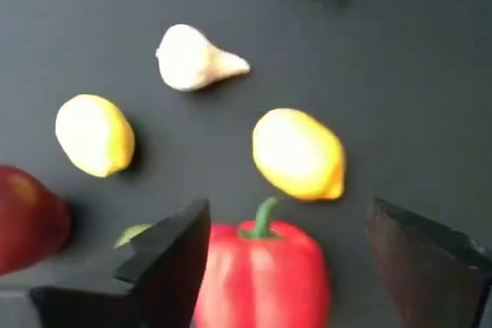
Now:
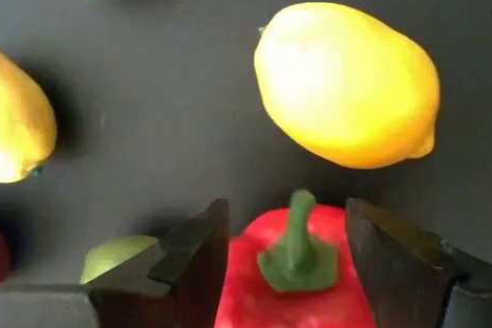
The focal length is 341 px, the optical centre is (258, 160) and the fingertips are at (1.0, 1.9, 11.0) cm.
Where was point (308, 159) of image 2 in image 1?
[272, 192]
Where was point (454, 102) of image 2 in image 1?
[360, 169]
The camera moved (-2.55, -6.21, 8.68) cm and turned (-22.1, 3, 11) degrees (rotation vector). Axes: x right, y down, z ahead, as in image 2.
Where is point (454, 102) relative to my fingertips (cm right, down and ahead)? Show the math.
In image 1: (360, 169)
Lens distortion: small
With the camera's turn undone = (360, 169) rotated by (22.1, -3, -11) degrees = (334, 14)
Parallax in x = 334 - 454 = -120 px
Pixels from centre = 334 - 258 = 76 px
Depth = (focal length * move right - pixels from centre * move ahead) / parallax = (341 * (-2.55) - 76 * 8.68) / (-120) = (-869.55 - 659.68) / (-120) = -1529.23 / (-120) = 12.7 cm
Right of the camera = (x - centre x) * depth / focal length = (454 - 258) * 12.7 / 341 = 7.3 cm
Down from the camera = (y - centre y) * depth / focal length = (102 - 160) * 12.7 / 341 = -2.2 cm
Offset = (right, down, depth) - fingertips = (7.3, -2.2, 12.7) - (1.0, 1.9, 11.0) = (6.3, -4.1, 1.7) cm
Between the fingers? no
